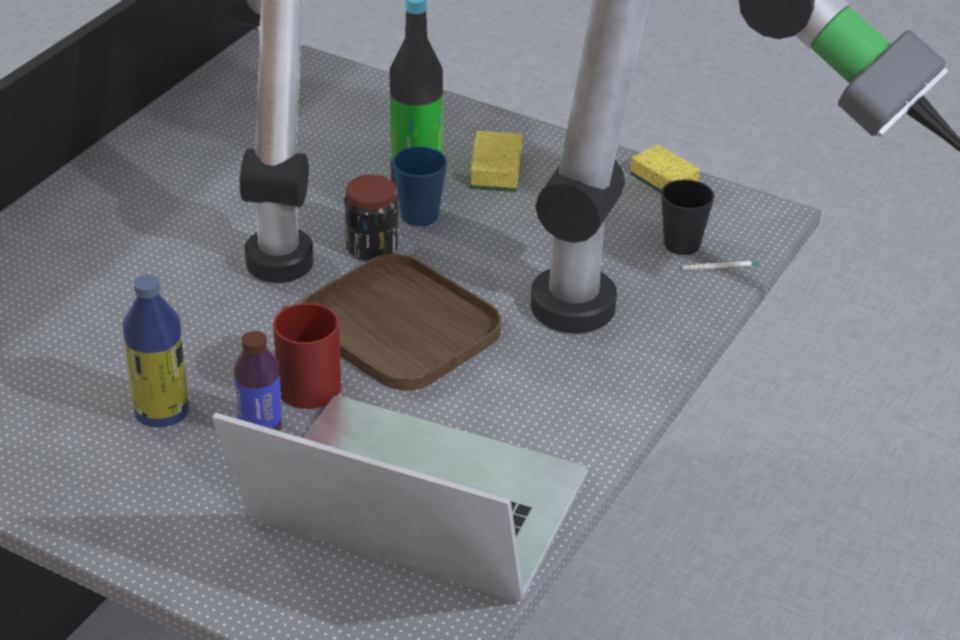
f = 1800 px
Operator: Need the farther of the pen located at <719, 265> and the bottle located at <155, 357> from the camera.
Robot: The pen.
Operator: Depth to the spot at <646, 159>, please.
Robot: Roughly 2.67 m.
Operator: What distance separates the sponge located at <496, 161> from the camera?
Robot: Roughly 2.65 m.
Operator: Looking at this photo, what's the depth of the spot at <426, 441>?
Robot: Roughly 2.21 m.
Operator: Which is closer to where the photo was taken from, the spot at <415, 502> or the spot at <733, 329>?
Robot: The spot at <415, 502>.
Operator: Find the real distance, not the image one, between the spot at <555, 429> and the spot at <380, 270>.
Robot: Roughly 0.39 m.
